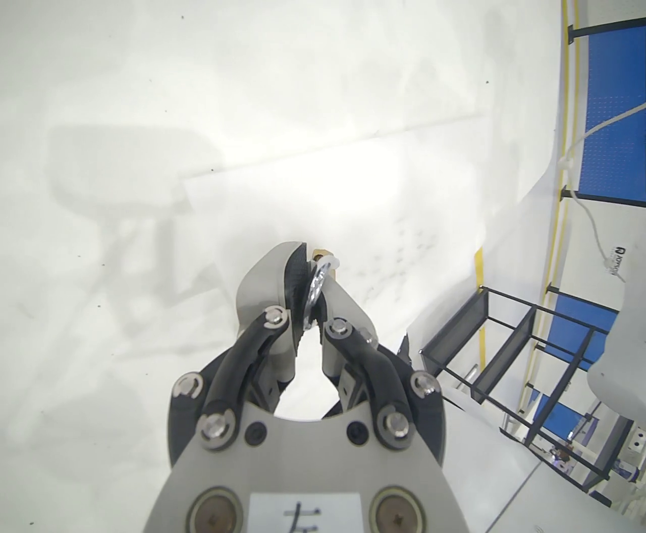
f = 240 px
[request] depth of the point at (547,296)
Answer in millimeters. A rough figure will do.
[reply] 3555 mm
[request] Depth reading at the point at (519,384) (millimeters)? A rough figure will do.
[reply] 4065 mm
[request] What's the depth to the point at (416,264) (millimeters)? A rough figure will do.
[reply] 257 mm
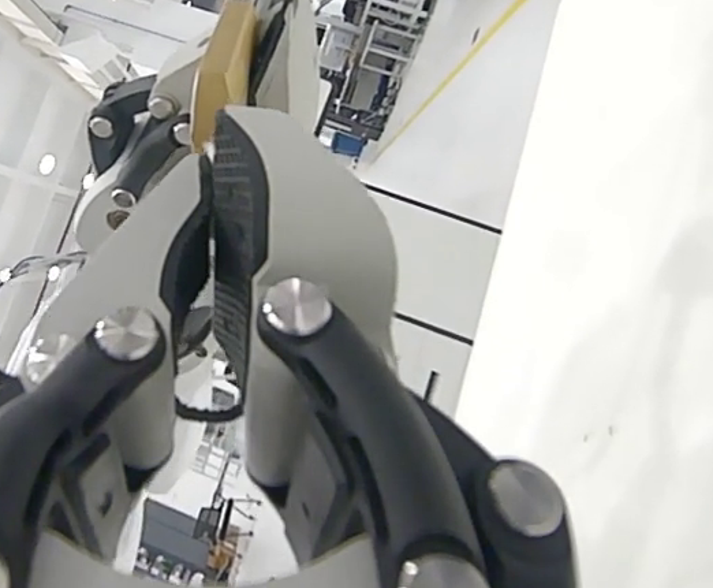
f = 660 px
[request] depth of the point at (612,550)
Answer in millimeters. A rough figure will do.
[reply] 346 mm
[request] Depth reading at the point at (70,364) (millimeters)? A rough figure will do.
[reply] 78 mm
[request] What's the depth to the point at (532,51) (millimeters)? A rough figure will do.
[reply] 3117 mm
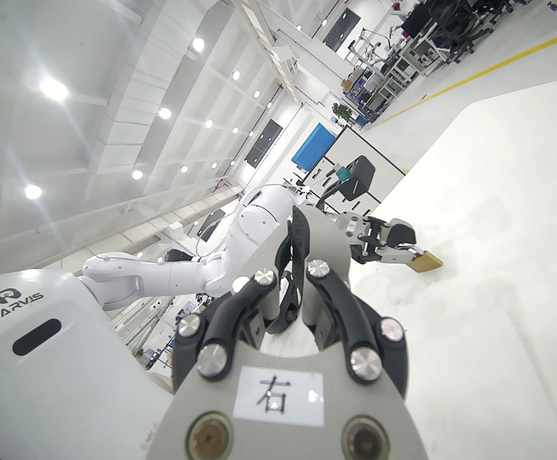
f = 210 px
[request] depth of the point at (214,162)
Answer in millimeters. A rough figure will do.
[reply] 6036 mm
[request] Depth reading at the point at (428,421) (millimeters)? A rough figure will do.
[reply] 187 mm
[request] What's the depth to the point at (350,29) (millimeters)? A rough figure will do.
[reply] 5395 mm
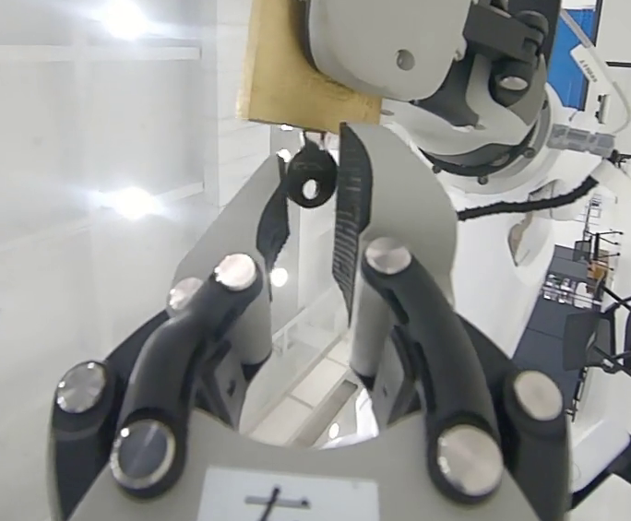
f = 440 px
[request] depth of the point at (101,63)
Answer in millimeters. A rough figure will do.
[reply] 3312 mm
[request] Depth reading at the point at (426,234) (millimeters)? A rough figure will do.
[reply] 99 mm
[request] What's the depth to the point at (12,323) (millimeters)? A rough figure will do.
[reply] 3494 mm
